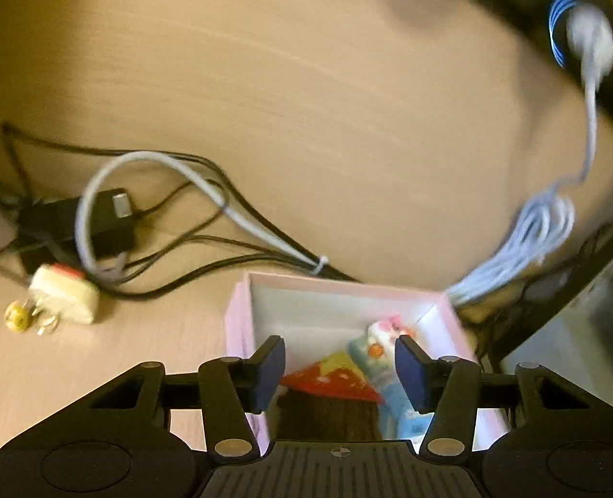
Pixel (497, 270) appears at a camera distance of 13.2 inches.
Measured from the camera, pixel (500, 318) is 14.9 inches away.
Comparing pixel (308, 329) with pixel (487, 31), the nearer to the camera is pixel (487, 31).
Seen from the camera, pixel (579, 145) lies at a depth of 10.4 inches.
